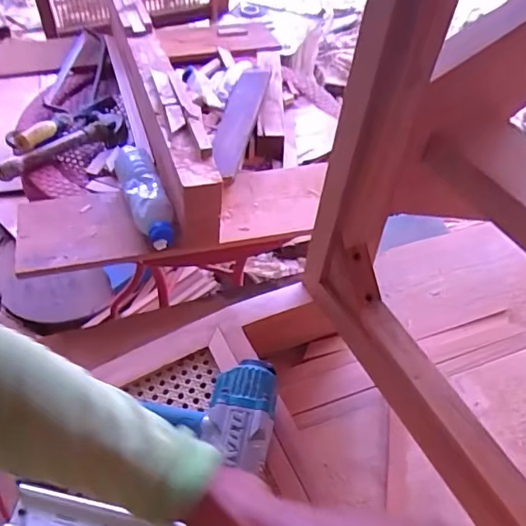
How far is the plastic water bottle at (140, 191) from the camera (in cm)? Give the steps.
Edge pixels: (122, 146), (167, 247)
Physical size ~ 15.4 cm
Apparent size = sqrt((167 - 122)**2 + (247 - 146)**2) = 111 px
Focal length ~ 500 px
Distance = focal length * physical size / apparent size = 500 * 15.4 / 111 = 69.4 cm
